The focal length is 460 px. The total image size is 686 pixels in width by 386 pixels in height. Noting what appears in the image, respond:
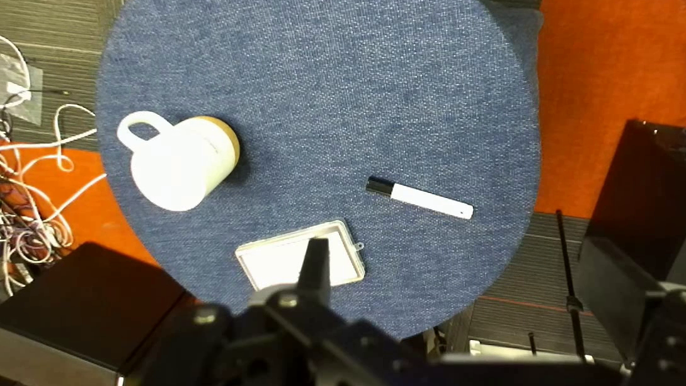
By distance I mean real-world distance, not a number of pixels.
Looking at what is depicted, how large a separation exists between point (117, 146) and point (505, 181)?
520mm

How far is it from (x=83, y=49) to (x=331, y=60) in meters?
1.274

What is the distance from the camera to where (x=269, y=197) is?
0.643 meters

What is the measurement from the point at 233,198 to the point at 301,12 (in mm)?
266

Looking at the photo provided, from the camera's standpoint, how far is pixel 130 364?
4.406 feet

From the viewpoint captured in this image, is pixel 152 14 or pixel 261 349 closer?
pixel 261 349

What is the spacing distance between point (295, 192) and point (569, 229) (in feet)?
3.820

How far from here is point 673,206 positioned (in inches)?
39.86

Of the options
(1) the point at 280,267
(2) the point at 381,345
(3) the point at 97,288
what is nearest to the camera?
(2) the point at 381,345

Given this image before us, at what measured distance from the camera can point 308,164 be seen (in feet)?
2.006

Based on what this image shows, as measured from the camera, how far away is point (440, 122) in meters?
0.556

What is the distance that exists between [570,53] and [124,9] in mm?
1140

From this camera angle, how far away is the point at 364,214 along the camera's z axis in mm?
628

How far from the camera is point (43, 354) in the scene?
4.348 ft

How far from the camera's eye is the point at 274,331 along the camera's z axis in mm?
110

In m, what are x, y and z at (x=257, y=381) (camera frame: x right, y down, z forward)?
(-0.021, 0.047, 0.116)

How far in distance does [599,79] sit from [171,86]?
1.167 m

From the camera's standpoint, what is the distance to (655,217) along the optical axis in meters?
1.075

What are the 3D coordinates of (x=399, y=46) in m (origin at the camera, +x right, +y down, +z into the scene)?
(0.064, -0.167, 0.529)

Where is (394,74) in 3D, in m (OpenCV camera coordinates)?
(0.060, -0.138, 0.543)

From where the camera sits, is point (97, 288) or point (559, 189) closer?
point (559, 189)

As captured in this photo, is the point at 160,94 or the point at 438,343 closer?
the point at 160,94

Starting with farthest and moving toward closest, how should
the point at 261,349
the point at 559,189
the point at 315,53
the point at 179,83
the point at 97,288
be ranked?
1. the point at 97,288
2. the point at 559,189
3. the point at 179,83
4. the point at 315,53
5. the point at 261,349
